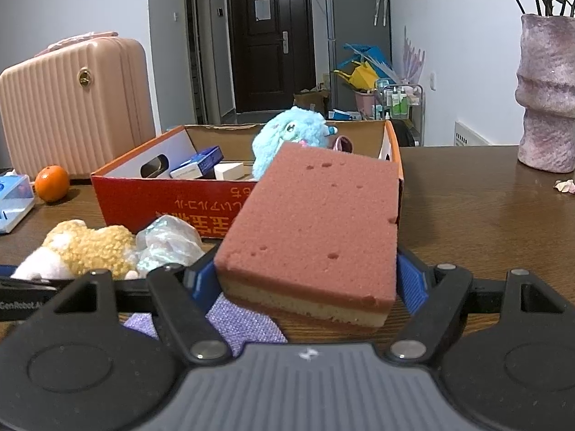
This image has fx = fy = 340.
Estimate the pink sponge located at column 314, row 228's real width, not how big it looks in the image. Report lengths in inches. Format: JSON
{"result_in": 2.5}
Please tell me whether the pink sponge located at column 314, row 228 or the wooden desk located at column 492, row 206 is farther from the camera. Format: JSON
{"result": "wooden desk"}
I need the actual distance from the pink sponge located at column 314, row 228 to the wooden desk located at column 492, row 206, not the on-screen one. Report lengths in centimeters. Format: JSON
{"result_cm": 31.7}
